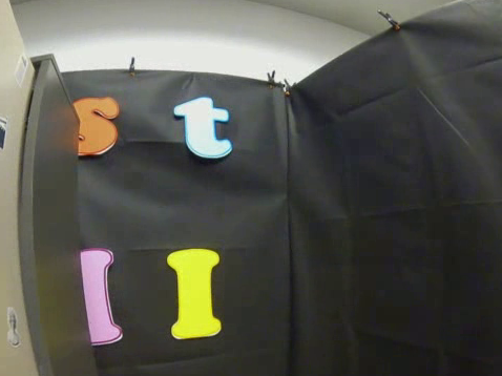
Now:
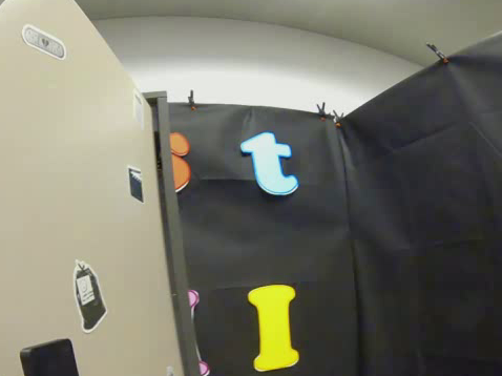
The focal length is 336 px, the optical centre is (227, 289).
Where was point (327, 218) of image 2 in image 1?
[263, 185]
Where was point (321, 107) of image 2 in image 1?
[271, 75]
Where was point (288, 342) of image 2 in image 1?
[209, 310]
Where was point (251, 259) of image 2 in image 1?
[174, 222]
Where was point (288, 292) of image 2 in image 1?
[212, 257]
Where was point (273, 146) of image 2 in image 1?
[210, 110]
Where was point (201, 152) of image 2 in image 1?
[131, 115]
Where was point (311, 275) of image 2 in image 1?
[240, 242]
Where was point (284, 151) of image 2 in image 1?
[221, 116]
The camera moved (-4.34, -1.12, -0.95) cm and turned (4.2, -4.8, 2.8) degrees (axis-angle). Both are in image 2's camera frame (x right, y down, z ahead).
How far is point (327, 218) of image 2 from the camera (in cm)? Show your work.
In image 1: (263, 185)
Lens distortion: too large to triangulate
Estimated depth ≈ 30.5 cm
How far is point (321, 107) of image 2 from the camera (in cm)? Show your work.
In image 1: (271, 75)
Lens distortion: too large to triangulate
Estimated depth ≈ 31.4 cm
